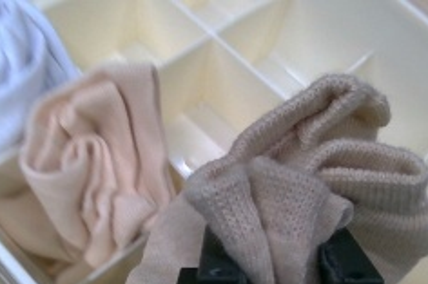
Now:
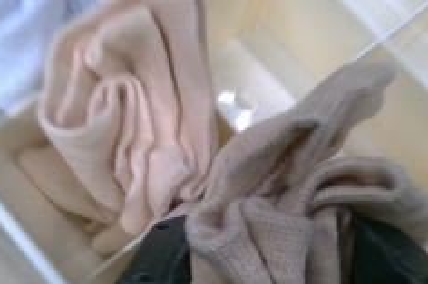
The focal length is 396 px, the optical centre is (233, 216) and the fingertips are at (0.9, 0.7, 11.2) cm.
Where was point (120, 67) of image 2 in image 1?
[89, 129]
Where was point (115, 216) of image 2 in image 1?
[79, 253]
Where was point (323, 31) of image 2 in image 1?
[253, 106]
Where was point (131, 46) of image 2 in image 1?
[98, 112]
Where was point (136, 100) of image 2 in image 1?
[102, 155]
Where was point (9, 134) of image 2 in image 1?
out of view
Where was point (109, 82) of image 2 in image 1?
[79, 140]
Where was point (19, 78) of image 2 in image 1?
[1, 136]
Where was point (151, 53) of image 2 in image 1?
[115, 118]
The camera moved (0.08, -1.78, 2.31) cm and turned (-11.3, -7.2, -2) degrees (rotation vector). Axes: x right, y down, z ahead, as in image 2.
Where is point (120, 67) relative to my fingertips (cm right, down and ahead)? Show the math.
Same point in image 1: (89, 129)
Lens distortion: small
With the camera's turn undone = (89, 129) rotated by (11.3, 7.2, 2) degrees = (140, 43)
Parallax in y = 43 - 67 = -24 px
Pixels from centre = 43 - 216 = -173 px
Depth = (focal length * move down - pixels from centre * move ahead) / parallax = (396 * (-1.78) - (-173) * 2.31) / (-24) = (-704.88 - (-399.63)) / (-24) = -305.25 / (-24) = 12.7 cm
Right of the camera = (x - centre x) * depth / focal length = (120 - 233) * 12.7 / 396 = -3.6 cm
Down from the camera = (y - centre y) * depth / focal length = (67 - 216) * 12.7 / 396 = -4.8 cm
From the fingertips = (right, down, depth) - fingertips = (-3.6, -4.8, 12.7) - (0.9, 0.7, 11.2) = (-4.5, -5.5, 1.5) cm
Between the fingers? no
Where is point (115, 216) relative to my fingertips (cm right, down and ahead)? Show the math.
Same point in image 1: (79, 253)
Lens distortion: small
With the camera's turn undone = (79, 253) rotated by (11.3, 7.2, 2) degrees = (134, 170)
Parallax in y = 170 - 216 = -46 px
Pixels from centre = 170 - 216 = -46 px
Depth = (focal length * move down - pixels from centre * move ahead) / parallax = (396 * (-1.78) - (-46) * 2.31) / (-46) = (-704.88 - (-106.26)) / (-46) = -598.62 / (-46) = 13.0 cm
Right of the camera = (x - centre x) * depth / focal length = (115 - 233) * 13.0 / 396 = -3.9 cm
Down from the camera = (y - centre y) * depth / focal length = (216 - 216) * 13.0 / 396 = 0.0 cm
From the fingertips = (right, down, depth) - fingertips = (-3.9, 0.0, 13.0) - (0.9, 0.7, 11.2) = (-4.8, -0.7, 1.8) cm
Between the fingers? no
